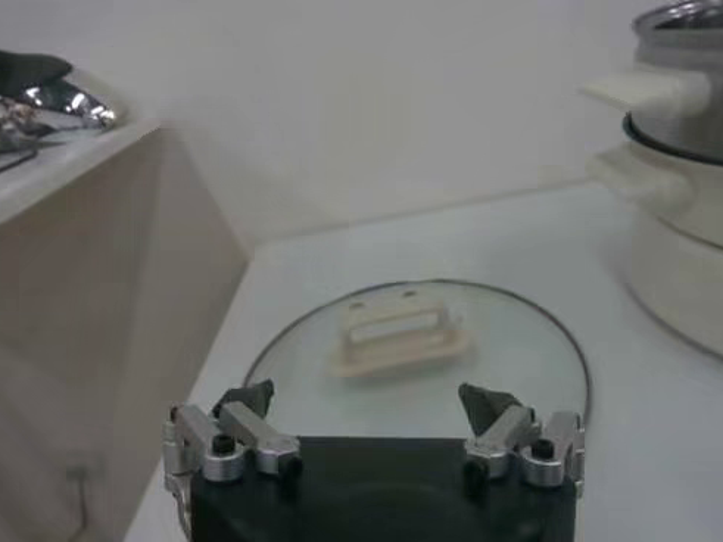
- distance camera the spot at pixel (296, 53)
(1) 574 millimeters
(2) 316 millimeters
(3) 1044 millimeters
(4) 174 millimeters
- 1
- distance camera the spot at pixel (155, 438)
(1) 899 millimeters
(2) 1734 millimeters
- 1
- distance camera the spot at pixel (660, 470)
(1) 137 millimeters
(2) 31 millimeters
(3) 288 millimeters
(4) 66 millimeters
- 3
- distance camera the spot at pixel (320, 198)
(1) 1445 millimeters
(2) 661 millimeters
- 2
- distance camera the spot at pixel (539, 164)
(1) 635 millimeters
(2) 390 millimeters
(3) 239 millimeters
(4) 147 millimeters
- 1
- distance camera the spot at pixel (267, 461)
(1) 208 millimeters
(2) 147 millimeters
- 2
